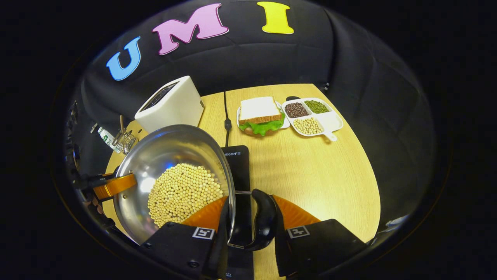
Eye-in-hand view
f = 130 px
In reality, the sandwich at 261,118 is 4.2 in wide.
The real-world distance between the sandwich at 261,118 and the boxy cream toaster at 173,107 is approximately 8.4 in.
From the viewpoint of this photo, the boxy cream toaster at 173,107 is 9.9 in away.
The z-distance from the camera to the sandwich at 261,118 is 10.8 in.
